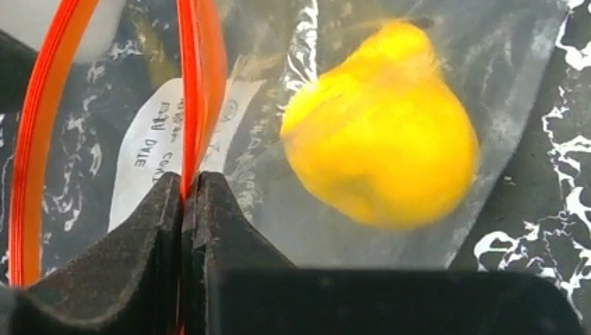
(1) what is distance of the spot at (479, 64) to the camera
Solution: Around 13.5 in.
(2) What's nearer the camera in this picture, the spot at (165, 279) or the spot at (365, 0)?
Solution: The spot at (165, 279) is in front.
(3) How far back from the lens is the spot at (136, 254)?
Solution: The depth is 3.6 in.
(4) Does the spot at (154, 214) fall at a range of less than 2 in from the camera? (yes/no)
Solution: No.
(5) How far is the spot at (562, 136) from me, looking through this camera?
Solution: The camera is 12.9 in from the spot at (562, 136).
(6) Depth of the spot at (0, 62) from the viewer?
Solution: Approximately 9.0 in.
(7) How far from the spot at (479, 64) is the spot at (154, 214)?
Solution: The distance is about 10.6 in.
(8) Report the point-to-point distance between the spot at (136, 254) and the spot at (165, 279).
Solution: That's roughly 0.6 in.
